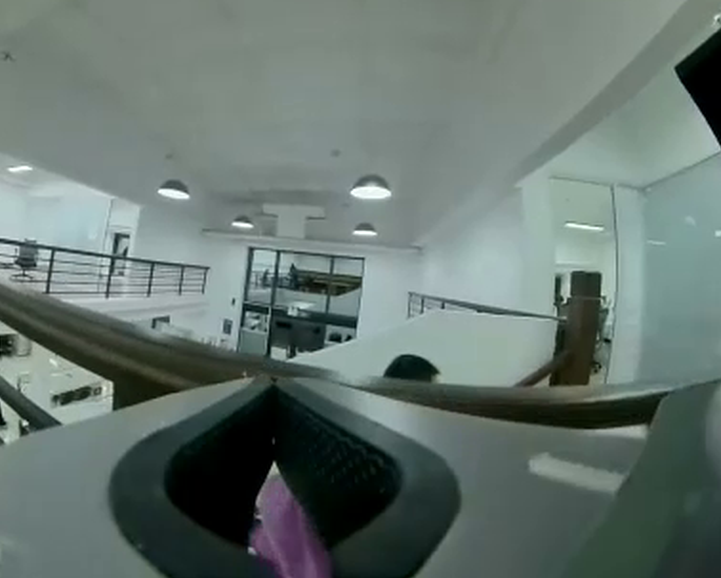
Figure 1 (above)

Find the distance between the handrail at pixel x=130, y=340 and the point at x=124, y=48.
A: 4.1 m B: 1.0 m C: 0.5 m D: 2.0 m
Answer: A
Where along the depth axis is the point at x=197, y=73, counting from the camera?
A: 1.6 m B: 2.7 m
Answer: B
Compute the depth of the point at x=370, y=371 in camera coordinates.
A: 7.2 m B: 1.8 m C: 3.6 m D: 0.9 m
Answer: B
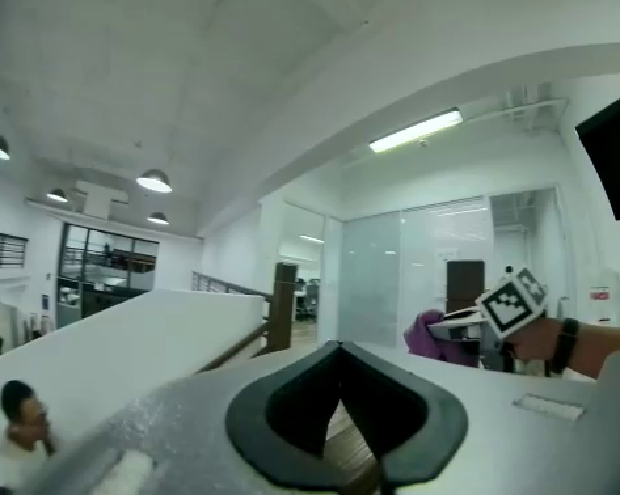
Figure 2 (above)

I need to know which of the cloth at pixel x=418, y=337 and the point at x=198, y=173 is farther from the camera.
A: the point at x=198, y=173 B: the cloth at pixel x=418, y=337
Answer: A
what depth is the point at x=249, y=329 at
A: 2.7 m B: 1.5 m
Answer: B
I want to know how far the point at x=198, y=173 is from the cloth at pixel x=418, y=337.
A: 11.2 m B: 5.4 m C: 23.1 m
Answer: B
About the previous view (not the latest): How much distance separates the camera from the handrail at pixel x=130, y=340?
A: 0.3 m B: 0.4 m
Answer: A
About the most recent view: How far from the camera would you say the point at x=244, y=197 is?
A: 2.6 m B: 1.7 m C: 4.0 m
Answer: A
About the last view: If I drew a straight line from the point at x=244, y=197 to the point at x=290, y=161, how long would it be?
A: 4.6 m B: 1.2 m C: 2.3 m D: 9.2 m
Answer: B
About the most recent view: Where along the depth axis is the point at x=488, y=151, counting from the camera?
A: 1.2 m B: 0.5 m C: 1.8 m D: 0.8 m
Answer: C
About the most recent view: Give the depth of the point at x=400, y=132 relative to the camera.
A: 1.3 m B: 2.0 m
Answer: B
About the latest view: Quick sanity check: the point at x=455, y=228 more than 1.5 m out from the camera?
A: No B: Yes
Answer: B
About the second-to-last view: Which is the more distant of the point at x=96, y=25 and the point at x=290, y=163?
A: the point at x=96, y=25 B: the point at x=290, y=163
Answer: B
